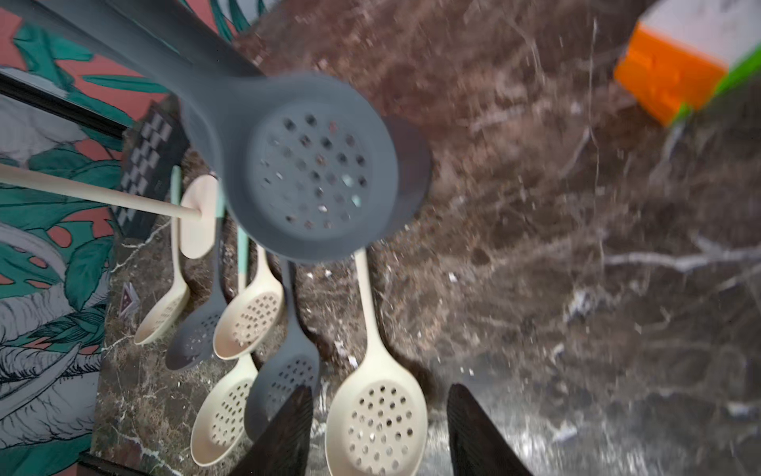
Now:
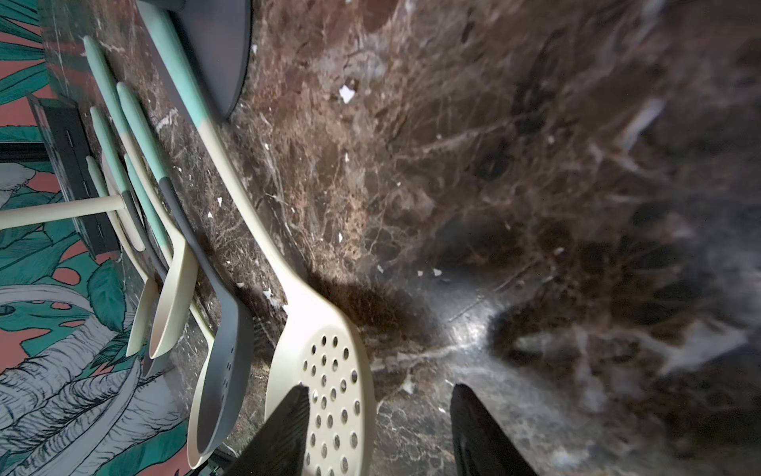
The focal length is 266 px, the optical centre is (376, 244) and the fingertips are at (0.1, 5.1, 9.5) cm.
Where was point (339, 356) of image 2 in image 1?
[396, 401]
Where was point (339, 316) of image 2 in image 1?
[407, 376]
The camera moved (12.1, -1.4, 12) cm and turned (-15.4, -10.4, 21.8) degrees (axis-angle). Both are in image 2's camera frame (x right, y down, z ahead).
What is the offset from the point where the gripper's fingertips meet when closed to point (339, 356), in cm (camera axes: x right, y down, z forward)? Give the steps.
In image 1: (396, 401)
Lens distortion: small
Corrected for the turn = (396, 401) rotated by (15.4, 10.4, -21.8) degrees = (482, 297)
Disparity in x = 482 − 339 = 143 px
Pixels from centre = 482 − 376 = 106 px
Depth = (focal length × move right − pixels from centre × move ahead) ÷ disparity = (266 × 12.1 − 106 × 12) ÷ 143 = (3218.6 − 1272) ÷ 143 = 1946.6 ÷ 143 = 13.6 cm
Right of the camera ≈ -1.9 cm
Down from the camera ≈ 5.3 cm
Offset = (right, down, depth) − fingertips = (-1.9, 5.3, 13.6) − (0.1, 5.1, 9.5) = (-2.0, 0.2, 4.1) cm
Is that point where the fingertips would close? no
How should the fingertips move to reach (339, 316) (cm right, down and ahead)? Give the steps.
In image 1: (407, 376)
Lens distortion: small
Corrected for the turn = (407, 376) rotated by (15.4, 10.4, -21.8) degrees = (485, 273)
Disparity in x = 485 − 339 = 146 px
Pixels from centre = 485 − 376 = 109 px
Depth = (focal length × move right − pixels from centre × move ahead) ÷ disparity = (266 × 12.1 − 109 × 12) ÷ 146 = (3218.6 − 1308) ÷ 146 = 1910.6 ÷ 146 = 13.1 cm
Right of the camera ≈ -1.9 cm
Down from the camera ≈ 3.3 cm
Offset = (right, down, depth) − fingertips = (-1.9, 3.3, 13.1) − (0.1, 5.1, 9.5) = (-2.0, -1.8, 3.6) cm
Is that point where the fingertips would close? no
